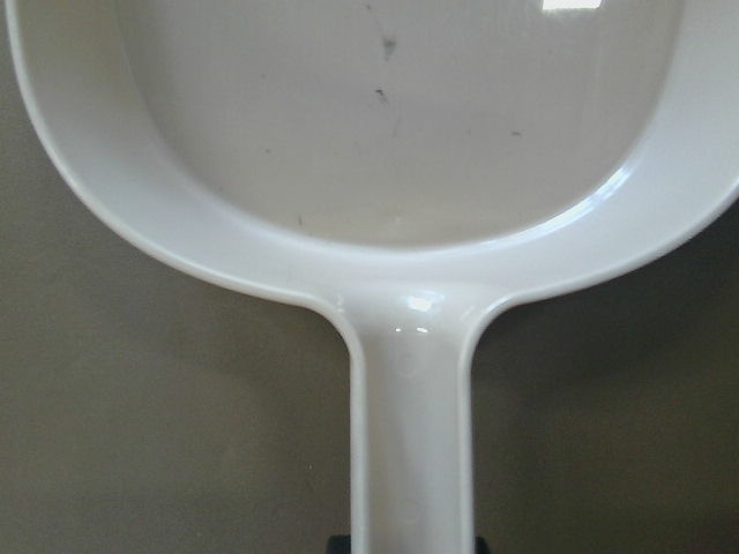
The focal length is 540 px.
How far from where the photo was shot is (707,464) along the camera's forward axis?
0.204 meters

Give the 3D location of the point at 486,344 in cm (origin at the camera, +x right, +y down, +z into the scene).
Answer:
(4.4, 2.4, 20.1)

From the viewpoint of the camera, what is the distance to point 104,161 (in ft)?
0.530

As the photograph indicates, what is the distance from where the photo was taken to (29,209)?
197 millimetres

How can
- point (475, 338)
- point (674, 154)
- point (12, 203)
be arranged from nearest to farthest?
point (475, 338) < point (674, 154) < point (12, 203)

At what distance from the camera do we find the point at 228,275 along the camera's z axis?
0.143 metres

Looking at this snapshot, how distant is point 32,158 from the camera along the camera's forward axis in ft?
0.642

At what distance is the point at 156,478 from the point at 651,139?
21.6cm

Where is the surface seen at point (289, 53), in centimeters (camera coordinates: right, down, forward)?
(-2.8, -7.9, 18.8)

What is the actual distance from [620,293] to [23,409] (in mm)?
227

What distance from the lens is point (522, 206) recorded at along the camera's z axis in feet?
0.618

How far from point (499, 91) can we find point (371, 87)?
0.147 ft

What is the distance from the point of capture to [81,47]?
168 mm

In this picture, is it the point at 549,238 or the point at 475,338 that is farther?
the point at 549,238

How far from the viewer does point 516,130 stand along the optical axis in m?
0.189

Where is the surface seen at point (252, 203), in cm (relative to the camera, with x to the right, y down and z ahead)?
(-4.2, -2.7, 19.0)

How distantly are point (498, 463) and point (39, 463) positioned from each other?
173mm

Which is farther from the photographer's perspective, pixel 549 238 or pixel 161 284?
pixel 161 284

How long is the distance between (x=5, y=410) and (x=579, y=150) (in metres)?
0.230

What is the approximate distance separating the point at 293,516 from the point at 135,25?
0.186 m

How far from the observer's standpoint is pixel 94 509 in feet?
0.664

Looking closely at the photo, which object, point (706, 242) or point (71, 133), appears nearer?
point (71, 133)

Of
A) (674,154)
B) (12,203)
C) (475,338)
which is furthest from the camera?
(12,203)
